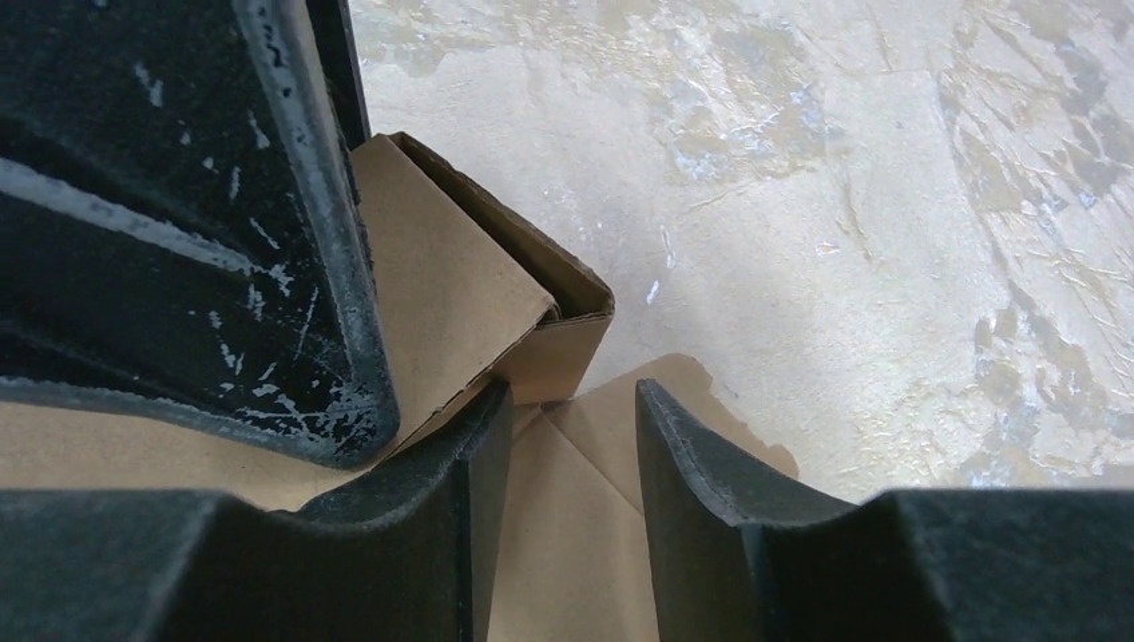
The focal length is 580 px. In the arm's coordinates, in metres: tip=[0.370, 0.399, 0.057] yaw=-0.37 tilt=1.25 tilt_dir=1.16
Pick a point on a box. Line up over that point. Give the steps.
Box: at (498, 308)
Spot straight below the gripper: (571, 389)
Error right in the picture ≈ -0.019 m
Error up in the picture ≈ 0.001 m
Picture right, in the arm's axes = (cos(yaw), sin(yaw)) = (cos(-0.37), sin(-0.37)) = (0.932, -0.362)
Picture up, in the arm's axes = (-sin(yaw), cos(yaw)) = (0.362, 0.932)
Move = error right · picture right + error up · picture up = -0.019 · (0.932, -0.362) + 0.001 · (0.362, 0.932) = (-0.017, 0.008) m
Goal = tip + move = (0.370, 0.399) + (-0.017, 0.008) = (0.353, 0.407) m
Distance to move = √((-0.017)² + 0.008²) = 0.019 m
Already lined up (within 0.02 m)? 0.019 < 0.02, so yes
